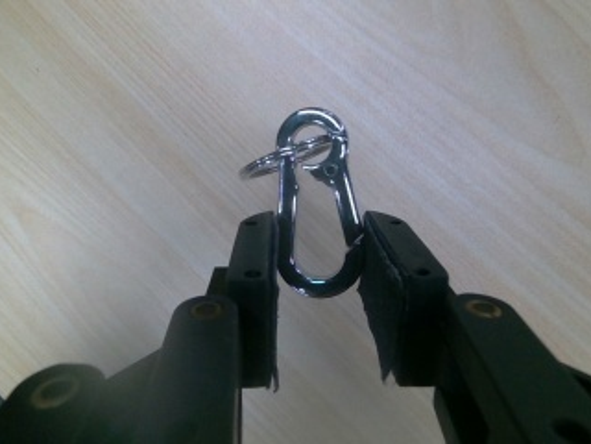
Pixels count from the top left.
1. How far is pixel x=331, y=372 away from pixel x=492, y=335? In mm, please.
~110 mm.
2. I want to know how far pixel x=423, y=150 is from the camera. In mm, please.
~151 mm.
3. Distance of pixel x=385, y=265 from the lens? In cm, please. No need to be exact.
~9 cm.
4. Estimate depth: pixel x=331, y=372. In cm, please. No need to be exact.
~16 cm.
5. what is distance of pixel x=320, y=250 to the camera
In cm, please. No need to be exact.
~16 cm.
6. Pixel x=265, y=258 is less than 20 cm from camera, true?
Yes.
